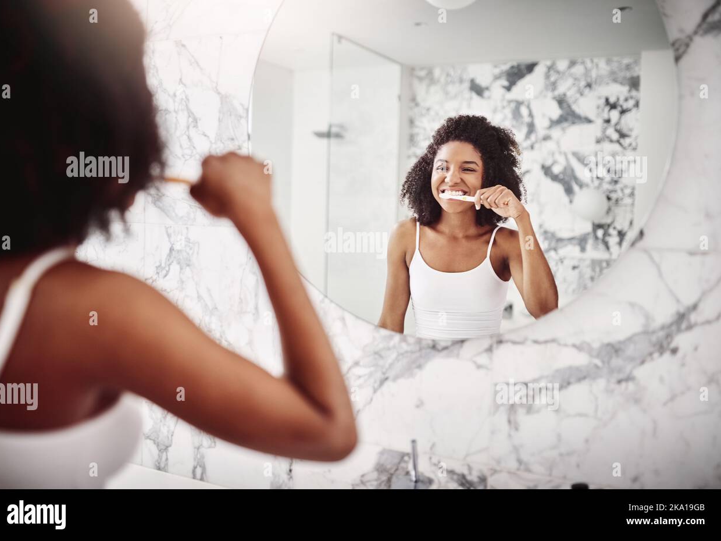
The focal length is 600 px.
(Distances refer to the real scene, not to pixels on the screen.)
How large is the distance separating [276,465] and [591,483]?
0.57m

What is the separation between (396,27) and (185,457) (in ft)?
3.03

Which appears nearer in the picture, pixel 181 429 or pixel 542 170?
pixel 542 170

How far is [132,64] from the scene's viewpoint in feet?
2.70

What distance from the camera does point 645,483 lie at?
0.97 metres

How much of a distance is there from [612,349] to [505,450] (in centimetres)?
25

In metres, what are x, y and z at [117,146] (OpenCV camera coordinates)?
(-0.34, -0.17, 0.84)

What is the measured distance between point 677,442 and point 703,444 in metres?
0.04

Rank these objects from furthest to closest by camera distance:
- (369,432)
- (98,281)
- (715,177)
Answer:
1. (369,432)
2. (715,177)
3. (98,281)

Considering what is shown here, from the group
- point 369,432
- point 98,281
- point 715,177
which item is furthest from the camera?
point 369,432

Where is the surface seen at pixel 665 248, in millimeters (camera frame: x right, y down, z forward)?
(479, -34, 946)

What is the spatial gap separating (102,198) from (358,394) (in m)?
0.55

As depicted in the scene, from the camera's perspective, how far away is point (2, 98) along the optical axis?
28.9 inches

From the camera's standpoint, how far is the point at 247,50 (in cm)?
114

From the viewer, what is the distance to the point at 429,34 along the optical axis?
99cm

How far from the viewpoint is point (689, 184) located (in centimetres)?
93

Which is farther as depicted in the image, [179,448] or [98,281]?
[179,448]

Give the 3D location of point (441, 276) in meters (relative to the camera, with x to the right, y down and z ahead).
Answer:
(0.14, 0.01, 1.02)

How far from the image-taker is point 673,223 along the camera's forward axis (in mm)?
941

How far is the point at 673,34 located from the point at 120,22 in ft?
2.69

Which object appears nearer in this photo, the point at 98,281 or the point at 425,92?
the point at 98,281

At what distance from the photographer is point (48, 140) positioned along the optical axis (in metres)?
0.80

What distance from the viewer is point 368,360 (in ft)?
3.57
